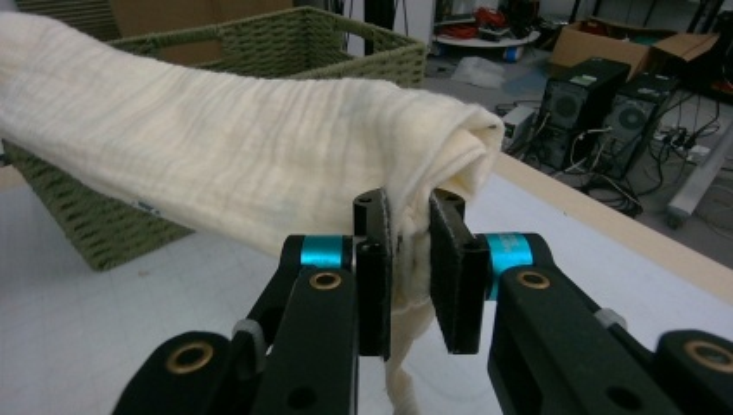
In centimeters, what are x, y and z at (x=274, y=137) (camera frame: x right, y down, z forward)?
(-3.9, -2.9, 15.8)

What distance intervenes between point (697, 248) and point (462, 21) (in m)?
2.065

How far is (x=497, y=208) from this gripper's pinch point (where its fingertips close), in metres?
0.294

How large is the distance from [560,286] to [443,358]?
8.37 inches

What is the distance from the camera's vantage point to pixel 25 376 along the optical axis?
0.814 feet

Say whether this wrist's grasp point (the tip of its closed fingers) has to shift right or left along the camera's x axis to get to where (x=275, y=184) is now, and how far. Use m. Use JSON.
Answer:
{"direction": "left", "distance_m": 0.045}

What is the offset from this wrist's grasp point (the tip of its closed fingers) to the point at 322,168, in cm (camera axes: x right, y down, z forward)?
(-2.5, -2.1, 3.0)

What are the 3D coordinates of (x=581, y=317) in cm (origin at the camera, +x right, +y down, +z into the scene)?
(3.3, 1.7, 5.7)

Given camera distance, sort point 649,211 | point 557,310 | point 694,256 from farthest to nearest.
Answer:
point 649,211 → point 694,256 → point 557,310

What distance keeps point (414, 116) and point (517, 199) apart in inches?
12.36

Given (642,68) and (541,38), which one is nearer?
(642,68)

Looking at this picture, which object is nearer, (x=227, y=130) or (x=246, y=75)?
(x=227, y=130)

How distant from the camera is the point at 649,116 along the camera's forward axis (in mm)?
1349

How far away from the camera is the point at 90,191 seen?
279mm

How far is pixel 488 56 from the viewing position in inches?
106.79

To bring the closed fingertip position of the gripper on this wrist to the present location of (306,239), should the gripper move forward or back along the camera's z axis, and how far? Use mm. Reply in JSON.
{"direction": "back", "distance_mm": 27}

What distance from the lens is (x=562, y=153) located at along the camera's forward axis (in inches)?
60.73

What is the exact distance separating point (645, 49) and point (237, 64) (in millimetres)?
2240

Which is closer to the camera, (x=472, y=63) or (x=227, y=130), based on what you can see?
(x=227, y=130)

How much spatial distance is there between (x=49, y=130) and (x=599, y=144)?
1723 millimetres

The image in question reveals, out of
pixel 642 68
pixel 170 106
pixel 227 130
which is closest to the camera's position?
pixel 227 130

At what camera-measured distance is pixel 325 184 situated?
14.1 centimetres

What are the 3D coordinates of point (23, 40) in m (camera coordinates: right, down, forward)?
(-0.186, -0.090, 0.203)

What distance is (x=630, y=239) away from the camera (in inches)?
14.17

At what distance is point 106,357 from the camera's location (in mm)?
258

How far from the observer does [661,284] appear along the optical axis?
0.303 metres

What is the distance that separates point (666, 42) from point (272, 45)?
7.742ft
